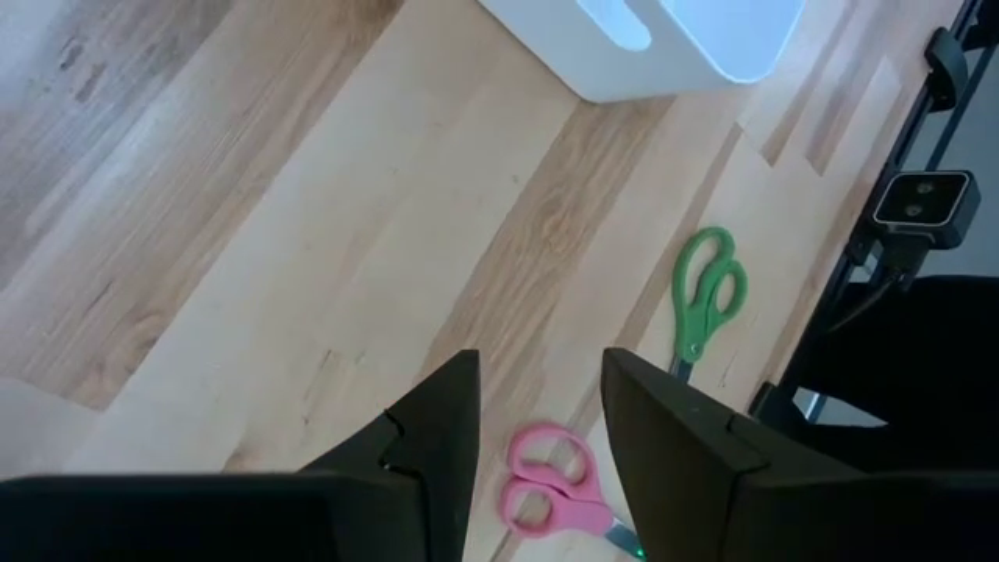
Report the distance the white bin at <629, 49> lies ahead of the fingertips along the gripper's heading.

10.9 cm

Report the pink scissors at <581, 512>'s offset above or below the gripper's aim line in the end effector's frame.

down 14.9 cm

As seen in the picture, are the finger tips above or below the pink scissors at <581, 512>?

above

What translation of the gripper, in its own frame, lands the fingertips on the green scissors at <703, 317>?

right 10.6 cm / down 6.2 cm / forward 17.3 cm

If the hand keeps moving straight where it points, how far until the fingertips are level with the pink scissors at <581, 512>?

11.4 cm

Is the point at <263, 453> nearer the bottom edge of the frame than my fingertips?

yes

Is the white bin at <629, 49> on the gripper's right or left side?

right

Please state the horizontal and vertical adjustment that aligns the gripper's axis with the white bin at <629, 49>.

right 3.7 cm / up 7.4 cm

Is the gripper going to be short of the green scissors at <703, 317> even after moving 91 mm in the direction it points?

yes

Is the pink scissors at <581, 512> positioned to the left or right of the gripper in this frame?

right

